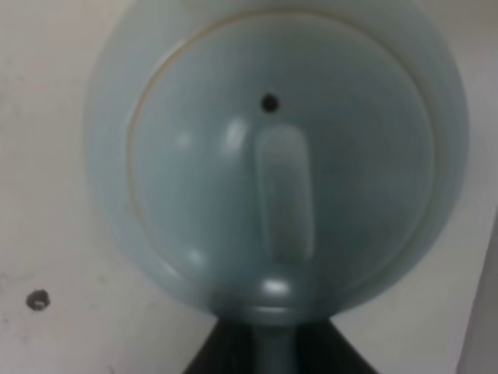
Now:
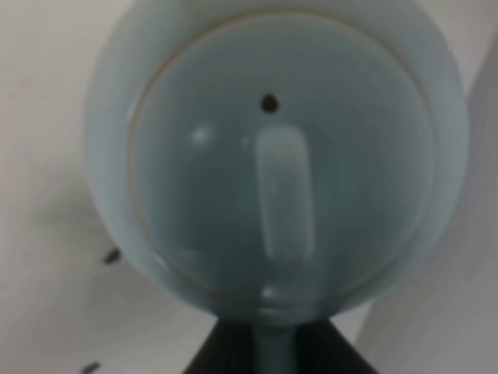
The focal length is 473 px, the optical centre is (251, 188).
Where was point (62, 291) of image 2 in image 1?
[157, 286]
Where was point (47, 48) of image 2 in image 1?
[117, 63]
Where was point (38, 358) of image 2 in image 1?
[144, 352]
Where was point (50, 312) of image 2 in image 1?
[149, 306]
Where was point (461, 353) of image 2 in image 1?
out of view
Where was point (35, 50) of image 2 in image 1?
[108, 65]
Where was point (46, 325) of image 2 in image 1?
[147, 319]
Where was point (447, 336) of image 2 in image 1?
out of view
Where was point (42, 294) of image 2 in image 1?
[140, 289]
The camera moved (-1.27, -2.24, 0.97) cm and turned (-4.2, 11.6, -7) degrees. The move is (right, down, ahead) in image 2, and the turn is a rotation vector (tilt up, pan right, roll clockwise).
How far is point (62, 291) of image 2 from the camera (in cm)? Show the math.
Same point in image 1: (157, 286)
Lens distortion: small
Without the rotation = (157, 286) rotated by (4.2, -11.6, 7) degrees = (44, 237)
Shift in y = 237 - 291 = -54 px
Pixels from centre = 237 - 188 = 49 px
Depth = (focal length * move down - pixels from centre * move ahead) / shift = (473 * (-2.24) - 49 * 0.97) / (-54) = (-1059.52 - 47.53) / (-54) = -1107.05 / (-54) = 20.5 cm
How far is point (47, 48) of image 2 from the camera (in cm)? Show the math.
Same point in image 1: (117, 63)
Lens distortion: small
Without the rotation = (117, 63) rotated by (4.2, -11.6, 7) degrees = (22, -10)
Shift in y = -10 - 48 = -58 px
Pixels from centre = -10 - 188 = -198 px
Depth = (focal length * move down - pixels from centre * move ahead) / shift = (473 * (-2.24) - (-198) * 0.97) / (-58) = (-1059.52 - (-192.06)) / (-58) = -867.46 / (-58) = 15.0 cm
